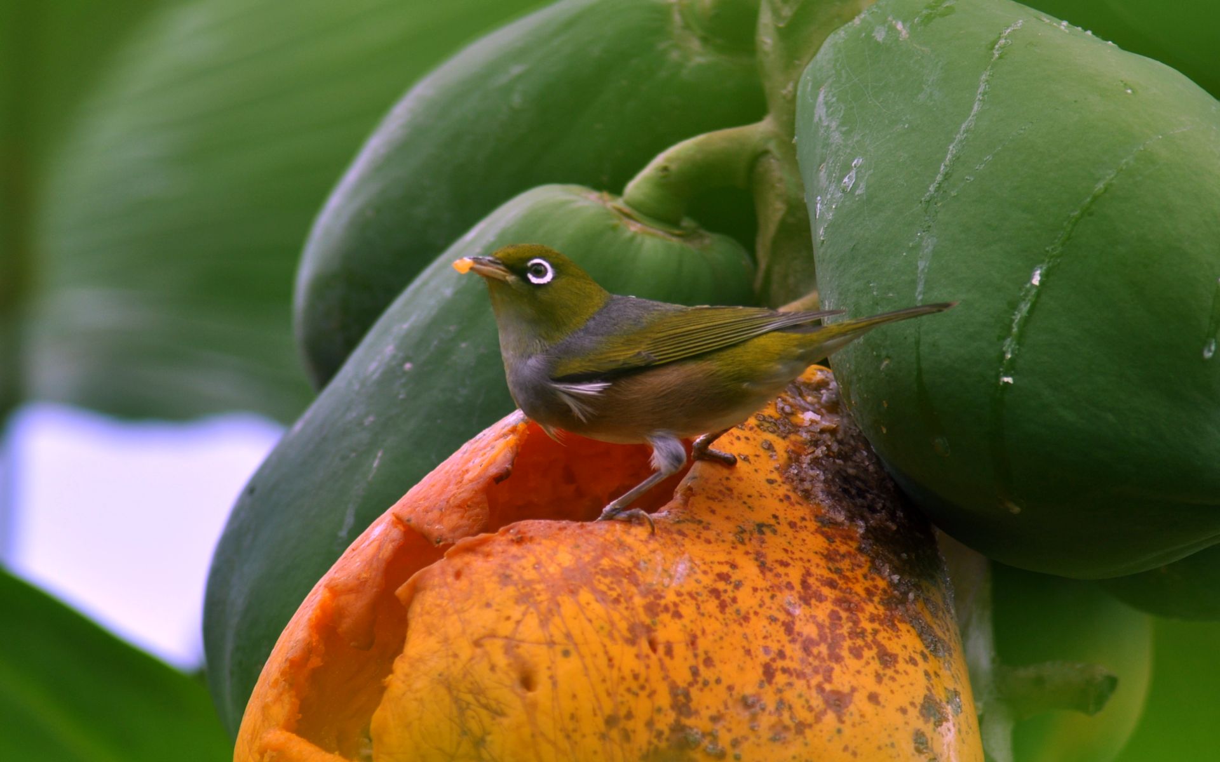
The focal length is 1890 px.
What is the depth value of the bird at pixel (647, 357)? 43.8 cm.
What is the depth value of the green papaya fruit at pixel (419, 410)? 46.3 cm.
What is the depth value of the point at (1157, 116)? 38.2 cm.
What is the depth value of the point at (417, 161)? 54.0 cm.
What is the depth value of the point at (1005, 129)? 38.7 cm.
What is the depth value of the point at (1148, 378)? 36.8 cm.
